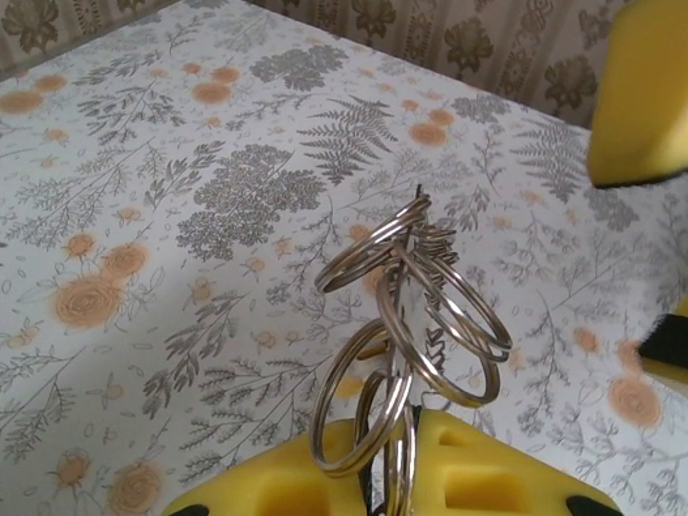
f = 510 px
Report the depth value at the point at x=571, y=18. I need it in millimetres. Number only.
576
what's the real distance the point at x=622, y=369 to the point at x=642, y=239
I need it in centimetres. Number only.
16.4
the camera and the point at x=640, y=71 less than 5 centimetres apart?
No
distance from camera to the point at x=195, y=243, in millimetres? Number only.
416
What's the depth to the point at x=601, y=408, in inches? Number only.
13.8
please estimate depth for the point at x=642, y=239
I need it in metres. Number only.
0.475
